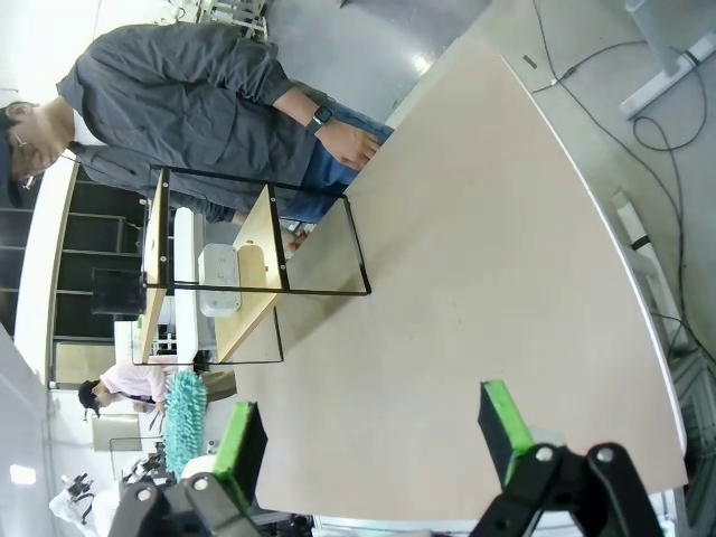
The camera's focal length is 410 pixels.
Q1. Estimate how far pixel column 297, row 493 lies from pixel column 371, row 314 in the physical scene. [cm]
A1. The distance is about 54.5 cm.

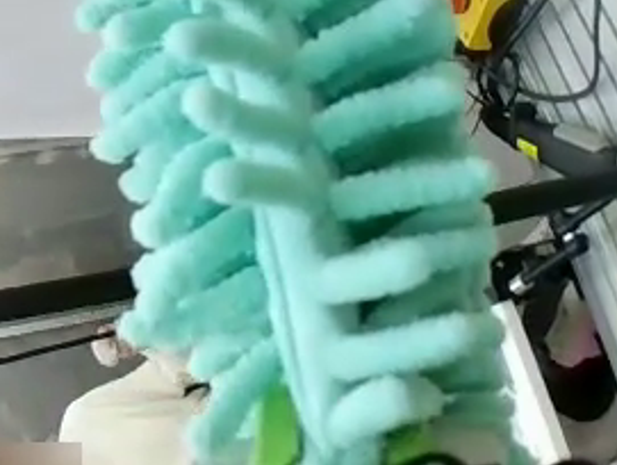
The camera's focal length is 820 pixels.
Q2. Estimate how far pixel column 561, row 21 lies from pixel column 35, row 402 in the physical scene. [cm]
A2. The distance is about 228.7 cm.

